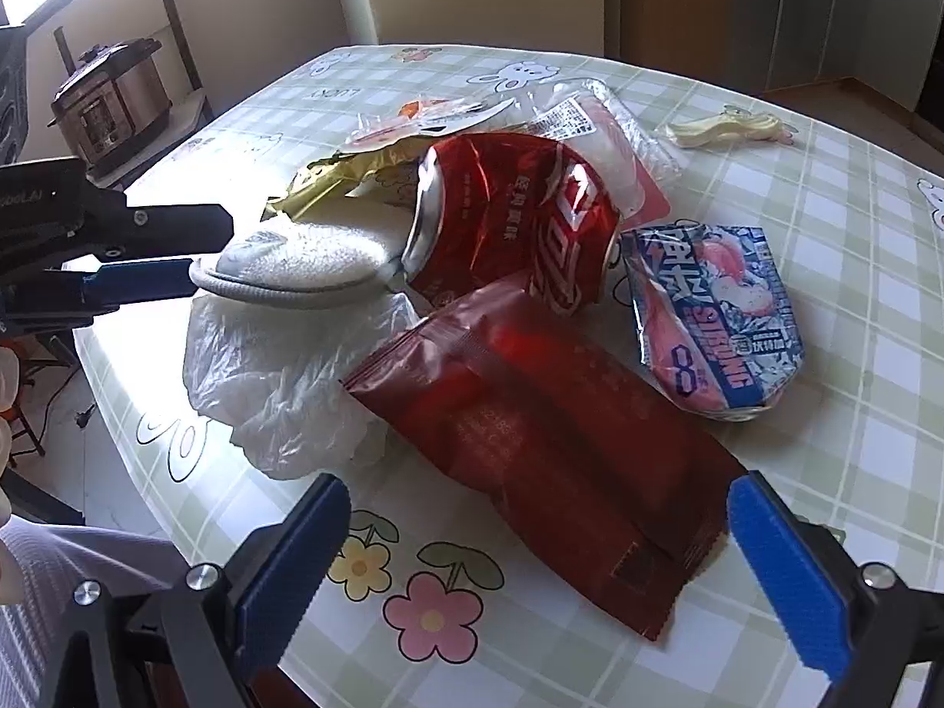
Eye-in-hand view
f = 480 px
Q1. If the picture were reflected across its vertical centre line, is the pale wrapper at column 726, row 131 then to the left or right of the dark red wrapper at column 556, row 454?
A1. left

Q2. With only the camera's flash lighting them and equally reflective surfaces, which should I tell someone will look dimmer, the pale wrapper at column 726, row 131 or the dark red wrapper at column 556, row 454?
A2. the pale wrapper

